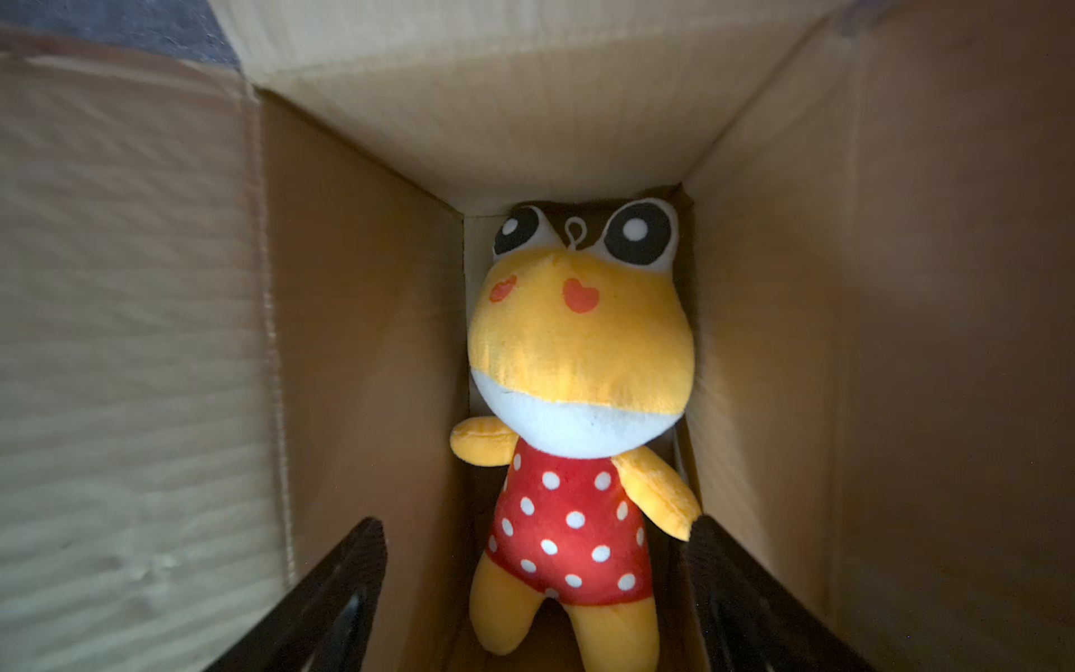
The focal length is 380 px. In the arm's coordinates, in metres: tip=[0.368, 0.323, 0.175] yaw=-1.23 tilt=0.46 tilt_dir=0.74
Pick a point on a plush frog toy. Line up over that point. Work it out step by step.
Plush frog toy: pixel (581, 360)
Spot straight below the gripper: (556, 448)
Error right in the image ≈ 0.011 m
Error up in the image ≈ 0.036 m
Image right, in the arm's axes = (cos(yaw), sin(yaw)) = (cos(-1.23), sin(-1.23)) = (0.334, -0.942)
Image up, in the arm's axes = (-sin(yaw), cos(yaw)) = (0.942, 0.334)
Move = error right · image right + error up · image up = 0.011 · (0.334, -0.942) + 0.036 · (0.942, 0.334) = (0.038, 0.002) m
New position = tip + move = (0.368, 0.323) + (0.038, 0.002) = (0.406, 0.325) m
Distance to move = √(0.038² + 0.002²) = 0.038 m
Lined up before the move (within 0.02 m)? 0.038 ≥ 0.02, so no
